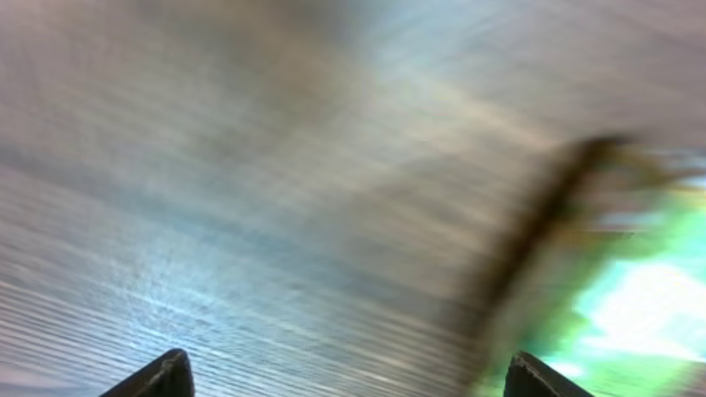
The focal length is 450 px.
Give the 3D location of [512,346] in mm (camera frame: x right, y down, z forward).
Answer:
(65, 60, 182)

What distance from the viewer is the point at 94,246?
15.3cm

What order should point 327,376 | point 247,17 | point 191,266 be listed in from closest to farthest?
1. point 247,17
2. point 191,266
3. point 327,376

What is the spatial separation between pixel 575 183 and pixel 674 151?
0.122 feet

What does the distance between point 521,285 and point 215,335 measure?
0.120 m

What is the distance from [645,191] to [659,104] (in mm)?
31

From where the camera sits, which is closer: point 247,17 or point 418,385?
point 247,17

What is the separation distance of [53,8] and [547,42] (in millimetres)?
149

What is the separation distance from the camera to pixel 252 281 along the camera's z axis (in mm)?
163

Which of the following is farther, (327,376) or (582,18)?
(327,376)

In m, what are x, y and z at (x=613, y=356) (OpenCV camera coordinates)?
(0.106, 0.064, 0.181)

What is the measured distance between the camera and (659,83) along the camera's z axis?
153 millimetres

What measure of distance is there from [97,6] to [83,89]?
2.5cm

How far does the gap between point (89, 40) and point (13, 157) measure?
4.6 cm

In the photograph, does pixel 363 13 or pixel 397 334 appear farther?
pixel 397 334

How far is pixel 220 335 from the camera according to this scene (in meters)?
0.169

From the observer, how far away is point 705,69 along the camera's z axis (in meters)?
0.153

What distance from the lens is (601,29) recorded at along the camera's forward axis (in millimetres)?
145

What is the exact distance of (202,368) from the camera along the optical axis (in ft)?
0.570

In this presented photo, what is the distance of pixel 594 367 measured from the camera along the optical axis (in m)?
0.181

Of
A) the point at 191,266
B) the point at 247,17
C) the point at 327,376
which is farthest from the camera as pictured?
the point at 327,376

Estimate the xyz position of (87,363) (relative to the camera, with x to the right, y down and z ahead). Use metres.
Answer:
(-0.102, 0.063, 0.168)

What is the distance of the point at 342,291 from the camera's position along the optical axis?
16.8cm
